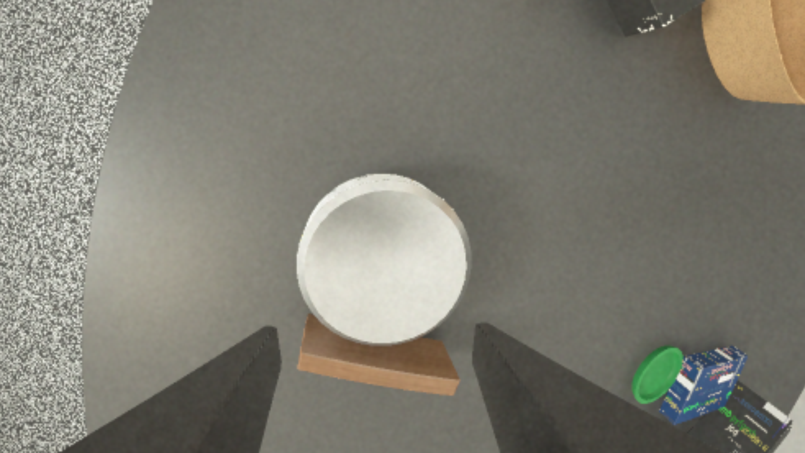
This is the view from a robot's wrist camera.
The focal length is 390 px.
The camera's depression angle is 74 degrees.
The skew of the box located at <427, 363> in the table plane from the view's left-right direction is 17 degrees.
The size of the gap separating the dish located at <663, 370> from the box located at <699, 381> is 0.7 cm.
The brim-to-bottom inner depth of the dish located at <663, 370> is 0.6 cm.
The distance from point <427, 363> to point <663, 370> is 23.8 cm.
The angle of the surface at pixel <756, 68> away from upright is 1 degree.
